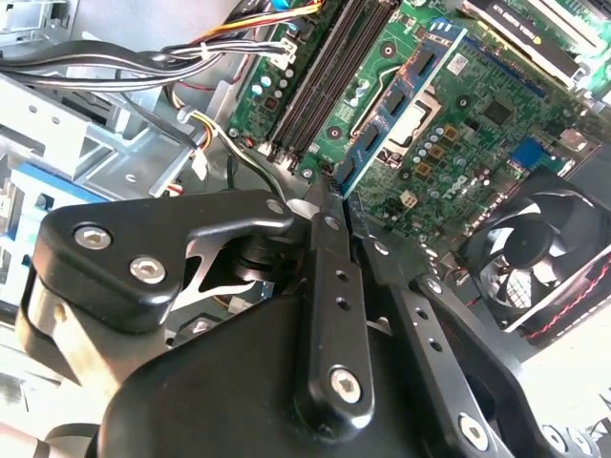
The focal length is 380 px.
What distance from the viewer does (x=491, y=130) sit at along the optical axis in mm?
314

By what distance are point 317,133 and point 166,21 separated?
145mm

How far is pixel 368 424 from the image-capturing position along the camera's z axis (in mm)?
68

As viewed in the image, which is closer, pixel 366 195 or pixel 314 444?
pixel 314 444

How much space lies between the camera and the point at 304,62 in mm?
283

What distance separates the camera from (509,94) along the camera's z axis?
0.981 feet

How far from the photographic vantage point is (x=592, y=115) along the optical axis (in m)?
0.244

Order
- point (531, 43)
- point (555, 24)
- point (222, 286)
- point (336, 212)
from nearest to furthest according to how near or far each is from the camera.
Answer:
point (222, 286) → point (336, 212) → point (531, 43) → point (555, 24)

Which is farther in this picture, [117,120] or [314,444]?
[117,120]

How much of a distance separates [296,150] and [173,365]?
27.1 cm

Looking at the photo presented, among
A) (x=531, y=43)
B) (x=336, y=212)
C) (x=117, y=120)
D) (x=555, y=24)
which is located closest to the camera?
(x=336, y=212)

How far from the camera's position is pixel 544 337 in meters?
0.232

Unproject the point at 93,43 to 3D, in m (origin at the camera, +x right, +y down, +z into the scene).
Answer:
(-0.110, -0.095, 0.195)

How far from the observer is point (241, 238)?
0.366 ft

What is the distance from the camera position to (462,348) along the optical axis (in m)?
0.104

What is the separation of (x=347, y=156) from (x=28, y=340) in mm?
136

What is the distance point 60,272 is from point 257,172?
27.3 centimetres

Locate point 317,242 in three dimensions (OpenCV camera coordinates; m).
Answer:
(0.004, 0.005, 0.112)

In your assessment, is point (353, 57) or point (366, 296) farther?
point (353, 57)

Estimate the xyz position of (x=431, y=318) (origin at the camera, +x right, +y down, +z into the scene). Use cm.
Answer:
(3.2, 2.3, 9.5)

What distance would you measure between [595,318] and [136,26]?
371 mm

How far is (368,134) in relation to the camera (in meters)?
0.167

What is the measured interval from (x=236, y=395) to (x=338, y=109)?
0.277m
